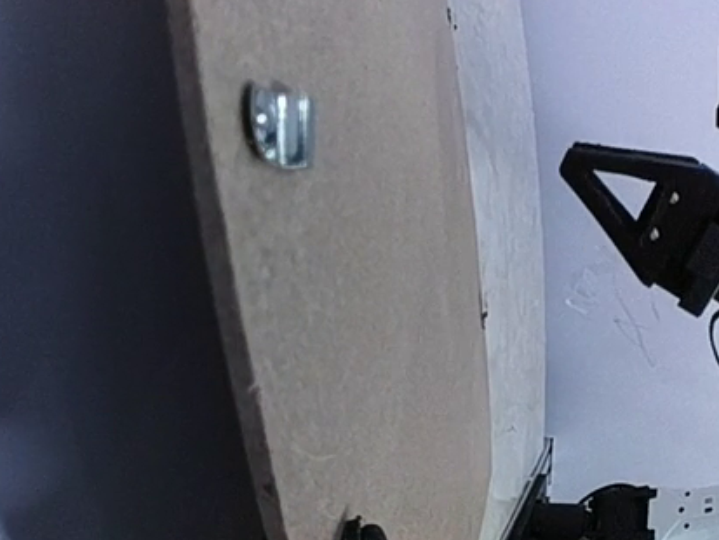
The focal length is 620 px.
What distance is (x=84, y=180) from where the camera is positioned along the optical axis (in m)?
0.116

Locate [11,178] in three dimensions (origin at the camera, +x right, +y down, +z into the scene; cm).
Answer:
(-6.3, -1.6, 9.9)

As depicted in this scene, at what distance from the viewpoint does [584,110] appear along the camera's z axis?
81.8 cm

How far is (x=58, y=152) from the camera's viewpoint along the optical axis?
10.9 centimetres

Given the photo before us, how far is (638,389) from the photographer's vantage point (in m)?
0.796

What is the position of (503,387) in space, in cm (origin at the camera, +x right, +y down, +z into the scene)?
(12.4, 10.0, 51.1)

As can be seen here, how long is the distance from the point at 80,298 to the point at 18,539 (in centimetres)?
5.0

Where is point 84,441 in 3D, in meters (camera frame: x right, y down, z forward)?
(-0.055, 0.035, 0.113)

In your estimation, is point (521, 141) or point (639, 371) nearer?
point (521, 141)

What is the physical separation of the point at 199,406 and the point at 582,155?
0.254 meters

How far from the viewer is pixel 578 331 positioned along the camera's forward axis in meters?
0.830

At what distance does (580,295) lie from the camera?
82.9 cm

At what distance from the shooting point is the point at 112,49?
122 millimetres

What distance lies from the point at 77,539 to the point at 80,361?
3.7 centimetres

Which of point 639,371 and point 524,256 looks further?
point 639,371

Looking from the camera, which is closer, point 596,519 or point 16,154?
point 16,154

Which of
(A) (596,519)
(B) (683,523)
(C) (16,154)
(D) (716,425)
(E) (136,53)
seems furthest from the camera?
(D) (716,425)

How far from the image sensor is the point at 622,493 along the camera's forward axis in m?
0.599

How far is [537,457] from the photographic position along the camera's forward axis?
0.704 meters

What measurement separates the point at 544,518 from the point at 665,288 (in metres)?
0.420

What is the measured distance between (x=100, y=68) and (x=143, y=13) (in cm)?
2.2

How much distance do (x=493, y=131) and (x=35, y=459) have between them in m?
0.452

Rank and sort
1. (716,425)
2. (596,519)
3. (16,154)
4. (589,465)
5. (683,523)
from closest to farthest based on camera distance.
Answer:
(16,154), (683,523), (596,519), (716,425), (589,465)
